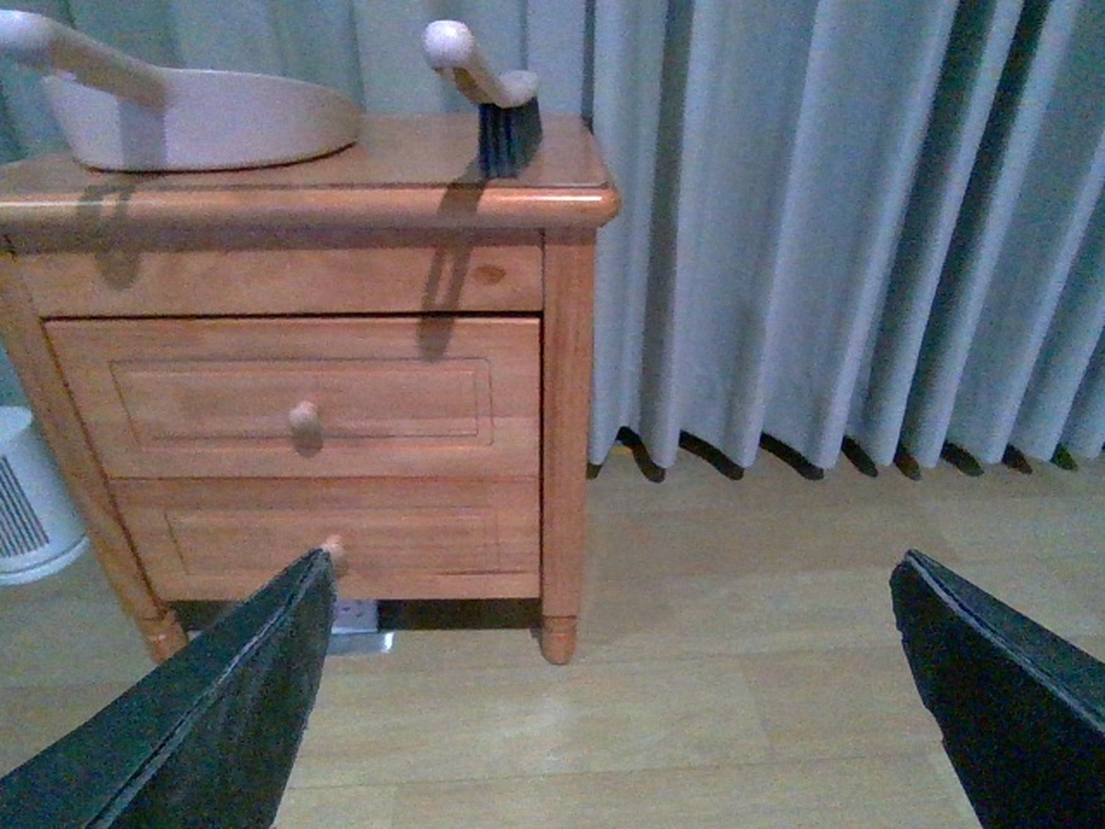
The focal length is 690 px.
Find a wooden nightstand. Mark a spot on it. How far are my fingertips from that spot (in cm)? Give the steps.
Where the fingertips would meet: pixel (606, 577), depth ≈ 10.0 cm
Wooden nightstand: pixel (273, 361), depth ≈ 52.8 cm
Forward = object depth − fingertip depth = 52.8 − 10.0 = 42.8 cm
Right of the fingertips ≈ -22.2 cm
Down from the fingertips ≈ -7.0 cm
Distance = √(forward² + right² + down²) = √(42.8² + (-22.2)² + (-7.0)²) = 48.7 cm
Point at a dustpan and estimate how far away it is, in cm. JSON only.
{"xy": [132, 116], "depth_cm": 48.3}
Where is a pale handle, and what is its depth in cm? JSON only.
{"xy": [454, 56], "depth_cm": 39.1}
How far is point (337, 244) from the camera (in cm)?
48.6
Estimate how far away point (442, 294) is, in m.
0.503
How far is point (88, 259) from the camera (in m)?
0.485
